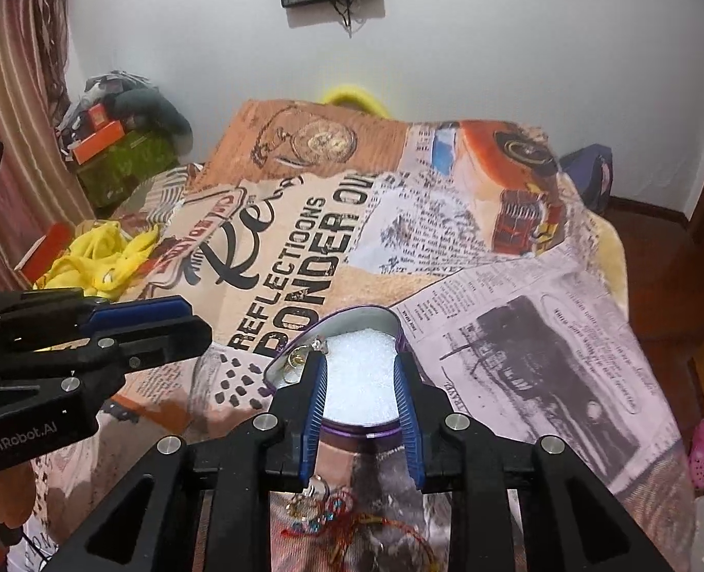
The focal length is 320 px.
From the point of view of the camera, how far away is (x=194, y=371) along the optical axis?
230 mm

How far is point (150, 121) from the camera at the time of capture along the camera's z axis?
123.2cm

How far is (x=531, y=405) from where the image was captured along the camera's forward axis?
0.580 feet

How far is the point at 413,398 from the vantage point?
0.09 metres

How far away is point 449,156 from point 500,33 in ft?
2.90

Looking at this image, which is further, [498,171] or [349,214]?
[498,171]

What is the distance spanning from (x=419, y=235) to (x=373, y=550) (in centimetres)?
29.3

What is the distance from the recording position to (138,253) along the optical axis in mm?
510

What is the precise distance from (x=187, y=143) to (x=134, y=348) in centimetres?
183.7

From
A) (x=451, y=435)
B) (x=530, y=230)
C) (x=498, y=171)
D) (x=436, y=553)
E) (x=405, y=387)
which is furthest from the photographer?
(x=498, y=171)

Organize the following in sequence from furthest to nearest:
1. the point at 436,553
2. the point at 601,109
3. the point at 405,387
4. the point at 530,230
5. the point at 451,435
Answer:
the point at 601,109
the point at 530,230
the point at 436,553
the point at 405,387
the point at 451,435

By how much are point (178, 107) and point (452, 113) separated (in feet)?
4.58

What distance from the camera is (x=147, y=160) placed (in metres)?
1.31

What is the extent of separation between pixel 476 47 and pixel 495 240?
1142 mm

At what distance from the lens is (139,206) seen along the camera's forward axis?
942 mm

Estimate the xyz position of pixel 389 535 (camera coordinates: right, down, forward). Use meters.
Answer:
(0.020, 0.139, 0.136)

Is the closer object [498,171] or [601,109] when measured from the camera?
[498,171]

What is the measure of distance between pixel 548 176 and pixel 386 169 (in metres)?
0.32

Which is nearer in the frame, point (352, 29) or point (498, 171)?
point (498, 171)

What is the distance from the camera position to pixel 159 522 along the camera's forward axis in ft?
0.13

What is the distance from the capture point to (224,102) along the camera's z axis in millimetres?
1310

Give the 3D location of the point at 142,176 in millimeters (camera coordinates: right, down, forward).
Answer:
(-1064, -554, 1292)

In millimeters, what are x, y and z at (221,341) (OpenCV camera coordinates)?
(-116, 49, 264)
